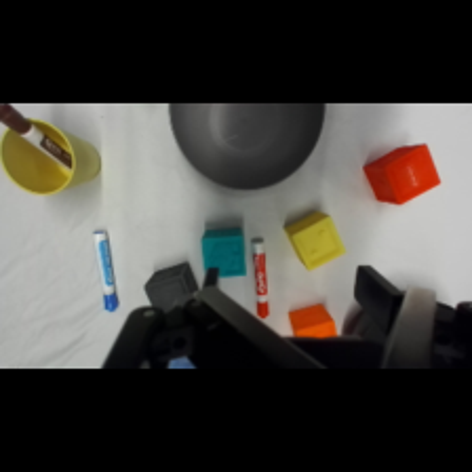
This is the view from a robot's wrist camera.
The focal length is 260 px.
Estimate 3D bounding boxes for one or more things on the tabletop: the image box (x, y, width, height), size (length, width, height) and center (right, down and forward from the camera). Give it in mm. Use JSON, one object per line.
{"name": "red block", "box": [365, 145, 75, 59], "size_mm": [64, 62, 54], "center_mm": [217, -83, 345]}
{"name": "yellow block", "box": [284, 213, 62, 57], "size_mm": [64, 60, 51], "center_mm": [107, 4, 363]}

